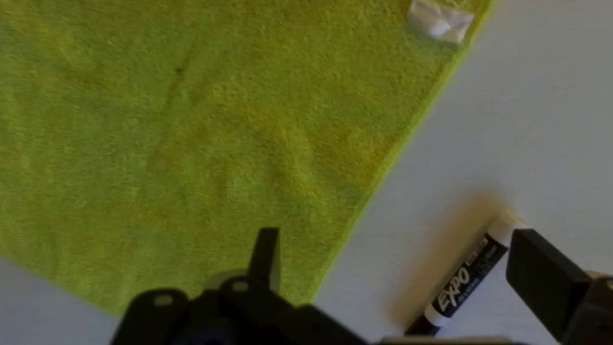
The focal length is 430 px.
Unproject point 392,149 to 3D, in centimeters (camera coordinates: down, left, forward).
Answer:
(-1.5, -5.7, 28.6)

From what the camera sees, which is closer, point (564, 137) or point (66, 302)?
point (564, 137)

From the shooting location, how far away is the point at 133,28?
30.5cm

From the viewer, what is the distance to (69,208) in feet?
1.169

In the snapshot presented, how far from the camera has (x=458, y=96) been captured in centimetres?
27.0

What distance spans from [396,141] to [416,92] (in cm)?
3.4

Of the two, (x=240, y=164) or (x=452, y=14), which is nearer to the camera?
(x=452, y=14)

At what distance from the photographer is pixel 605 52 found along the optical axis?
0.807ft

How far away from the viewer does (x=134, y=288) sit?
363 millimetres

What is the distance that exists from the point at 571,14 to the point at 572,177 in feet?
0.320

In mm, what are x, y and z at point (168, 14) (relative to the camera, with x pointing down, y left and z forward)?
(-107, 94, 296)

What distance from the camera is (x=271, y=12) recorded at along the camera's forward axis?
0.916 feet

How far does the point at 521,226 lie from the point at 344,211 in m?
0.116

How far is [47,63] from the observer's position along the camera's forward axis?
328 mm

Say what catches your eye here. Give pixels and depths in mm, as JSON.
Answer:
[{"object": "towel", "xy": [219, 128], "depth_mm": 308}, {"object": "desk", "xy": [593, 128], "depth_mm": 258}]

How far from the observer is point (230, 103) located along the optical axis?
11.84 inches

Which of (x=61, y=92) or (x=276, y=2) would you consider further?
(x=61, y=92)

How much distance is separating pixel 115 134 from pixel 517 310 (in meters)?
0.323
